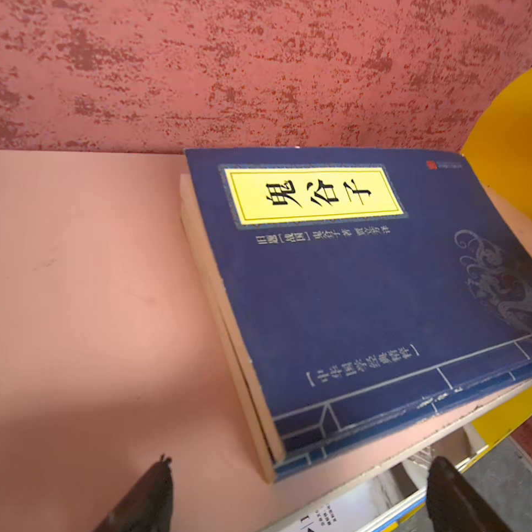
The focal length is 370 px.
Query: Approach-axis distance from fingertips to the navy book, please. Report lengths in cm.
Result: Still 6.8 centimetres.
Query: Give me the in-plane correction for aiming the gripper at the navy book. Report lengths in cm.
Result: 3.5 centimetres to the right and 0.8 centimetres up, roughly.
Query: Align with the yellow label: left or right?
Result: Right for the yellow label.
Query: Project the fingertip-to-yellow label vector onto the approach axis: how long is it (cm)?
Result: About 11.7 centimetres, forward only.
